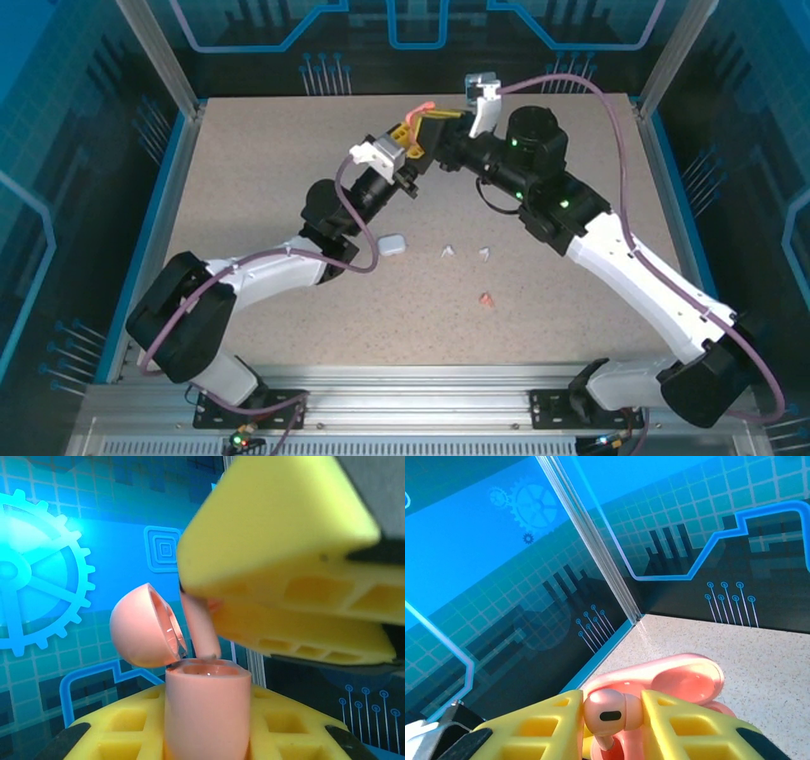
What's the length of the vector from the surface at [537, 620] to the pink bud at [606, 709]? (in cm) 68.2
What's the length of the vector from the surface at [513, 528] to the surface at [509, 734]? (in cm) 70.0
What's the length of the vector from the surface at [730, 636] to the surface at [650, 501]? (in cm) 39.1
